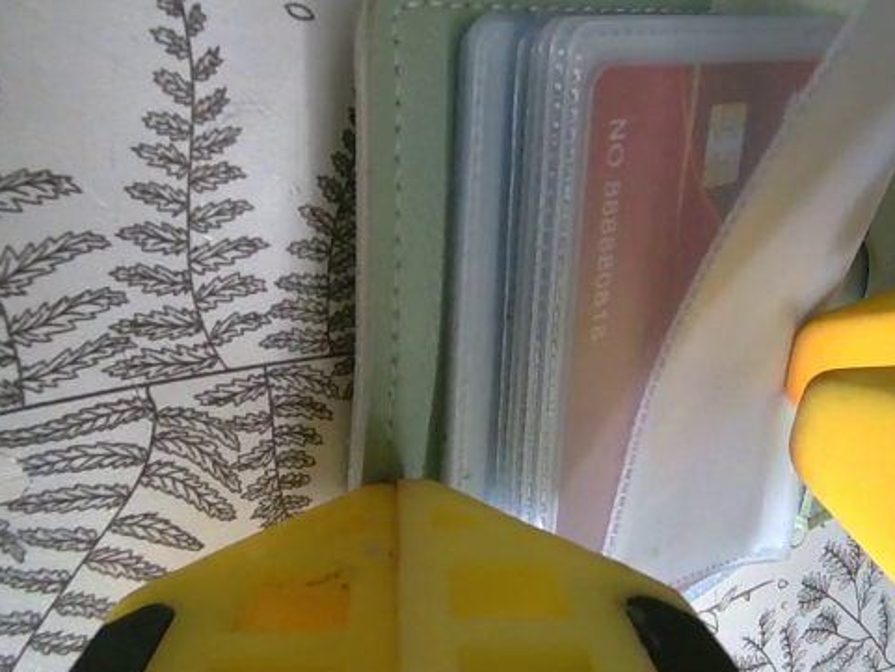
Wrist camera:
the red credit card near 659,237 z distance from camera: 10 cm
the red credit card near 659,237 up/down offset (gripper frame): up 3 cm
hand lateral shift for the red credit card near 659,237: right 3 cm
